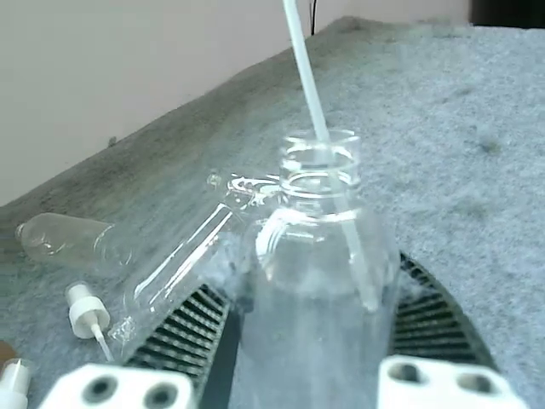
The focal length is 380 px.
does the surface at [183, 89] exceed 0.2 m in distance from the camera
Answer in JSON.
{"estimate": true}
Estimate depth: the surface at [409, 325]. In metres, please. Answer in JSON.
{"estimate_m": 0.092}
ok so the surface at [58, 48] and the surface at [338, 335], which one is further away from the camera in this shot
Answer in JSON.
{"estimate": "surface at [58, 48]"}
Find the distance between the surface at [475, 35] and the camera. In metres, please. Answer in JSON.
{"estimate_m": 0.529}
